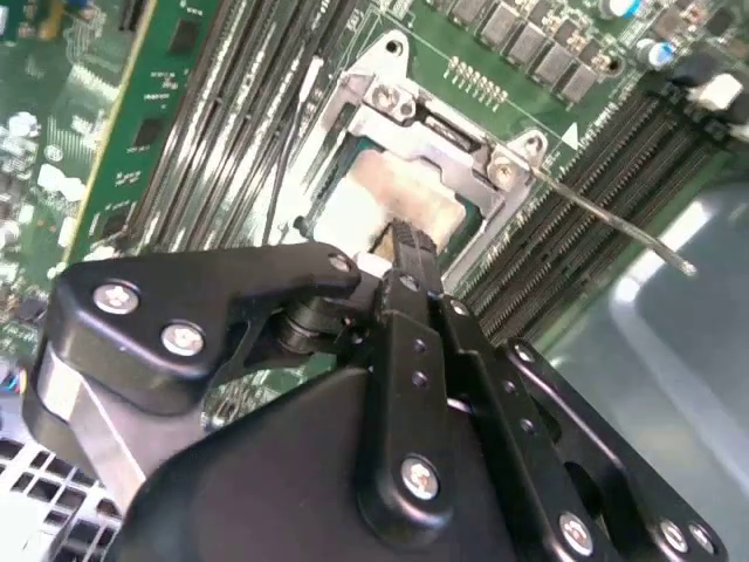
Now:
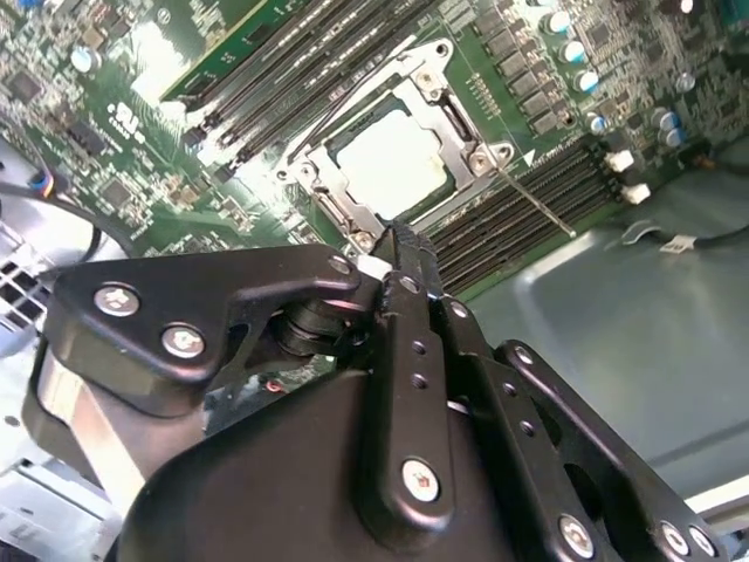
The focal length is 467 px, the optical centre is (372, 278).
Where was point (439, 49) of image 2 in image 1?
[390, 48]
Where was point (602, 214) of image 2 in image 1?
[710, 172]
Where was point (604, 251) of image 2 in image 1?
[731, 221]
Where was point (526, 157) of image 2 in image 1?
[566, 139]
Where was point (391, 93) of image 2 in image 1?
[348, 132]
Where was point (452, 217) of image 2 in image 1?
[493, 250]
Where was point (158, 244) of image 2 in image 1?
hidden
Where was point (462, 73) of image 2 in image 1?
[434, 65]
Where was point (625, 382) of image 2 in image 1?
out of view
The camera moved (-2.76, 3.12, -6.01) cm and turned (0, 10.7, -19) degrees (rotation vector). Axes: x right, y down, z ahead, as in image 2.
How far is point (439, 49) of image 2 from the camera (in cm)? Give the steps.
In image 1: (390, 48)
Lens distortion: small
With the camera's turn undone = (390, 48) rotated by (0, -10.7, 19) degrees = (378, 53)
Parallax in x = 378 − 439 = -61 px
Pixels from centre = 378 − 372 = 6 px
Depth = (focal length × move right − pixels from centre × move ahead) / parallax = (467 × (-2.76) − 6 × (-6.01)) / (-61) = (-1288.92 − (-36.06)) / (-61) = -1252.86 / (-61) = 20.5 cm
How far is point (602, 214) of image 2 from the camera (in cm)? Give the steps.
In image 1: (710, 172)
Lens distortion: small
With the camera's turn undone = (710, 172) rotated by (0, -10.7, 19) degrees = (606, 273)
Parallax in y = 273 − 214 = 59 px
Pixels from centre = 273 − 278 = -5 px
Depth = (focal length × move down − pixels from centre × move ahead) / parallax = (467 × 3.12 − (-5) × (-6.01)) / 59 = (1457.04 − 30.05) / 59 = 1426.99 / 59 = 24.2 cm
